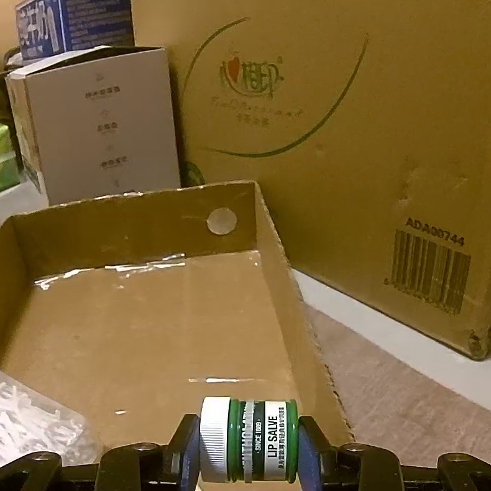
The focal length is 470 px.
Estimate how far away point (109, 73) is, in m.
0.34
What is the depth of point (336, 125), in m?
0.28
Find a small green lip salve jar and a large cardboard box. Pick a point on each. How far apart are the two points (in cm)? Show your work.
Small green lip salve jar: at (247, 439), depth ≈ 12.5 cm
Large cardboard box: at (389, 55), depth ≈ 22.3 cm
Difference in the image plane ≈ 19.7 cm
Depth difference = 22.3 - 12.5 = 9.8 cm
Distance = sqrt(difference in the image plane^2 + depth difference^2) = sqrt(19.7^2 + 9.8^2) = 22.0 cm
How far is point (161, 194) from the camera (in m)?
0.36
